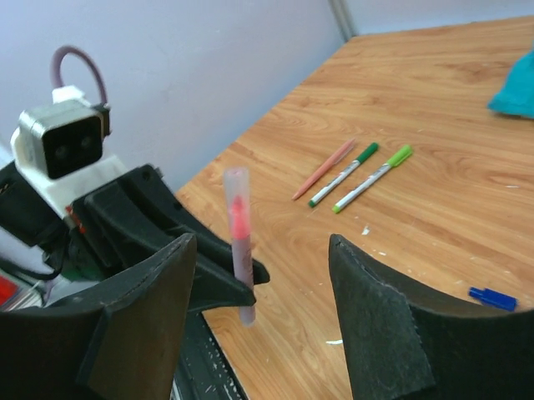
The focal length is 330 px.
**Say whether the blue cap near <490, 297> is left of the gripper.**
no

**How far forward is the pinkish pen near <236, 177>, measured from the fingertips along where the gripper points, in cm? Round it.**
3 cm

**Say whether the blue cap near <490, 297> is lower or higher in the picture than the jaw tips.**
lower

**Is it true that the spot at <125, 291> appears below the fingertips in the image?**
yes

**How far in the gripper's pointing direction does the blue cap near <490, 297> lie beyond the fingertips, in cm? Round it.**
3 cm

